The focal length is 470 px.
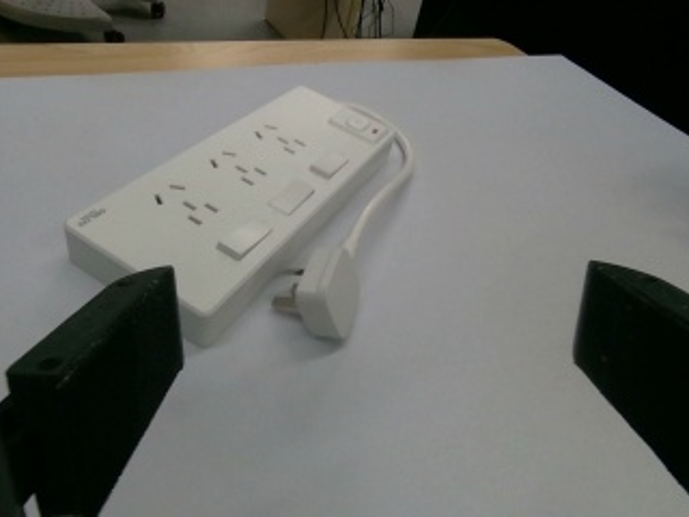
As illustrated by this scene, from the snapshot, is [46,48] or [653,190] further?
[653,190]

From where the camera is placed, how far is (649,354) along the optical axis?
8.0 centimetres

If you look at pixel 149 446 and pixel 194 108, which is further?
pixel 194 108

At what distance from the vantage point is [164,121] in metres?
0.327

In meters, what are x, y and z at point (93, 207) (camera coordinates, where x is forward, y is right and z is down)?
(0.223, -0.122, -0.025)

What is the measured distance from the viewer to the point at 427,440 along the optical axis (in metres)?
0.208

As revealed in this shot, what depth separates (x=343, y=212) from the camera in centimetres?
30.4

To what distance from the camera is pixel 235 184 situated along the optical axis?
10.23 inches

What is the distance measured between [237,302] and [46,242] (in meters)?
0.106

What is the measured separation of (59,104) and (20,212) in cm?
11.1

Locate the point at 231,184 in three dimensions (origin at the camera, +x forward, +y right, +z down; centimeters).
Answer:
(25.9, -6.3, -4.1)

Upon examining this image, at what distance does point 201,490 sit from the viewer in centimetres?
17.3

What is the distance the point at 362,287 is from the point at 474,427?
0.301 ft

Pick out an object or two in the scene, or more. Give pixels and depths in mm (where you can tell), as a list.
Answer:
- white power strip (244, 199): 253 mm
- cable (399, 182)
- plug (330, 294): 213 mm

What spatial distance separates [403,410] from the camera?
0.216 meters

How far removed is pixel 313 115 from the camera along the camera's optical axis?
13.09 inches

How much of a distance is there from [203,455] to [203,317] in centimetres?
5.5
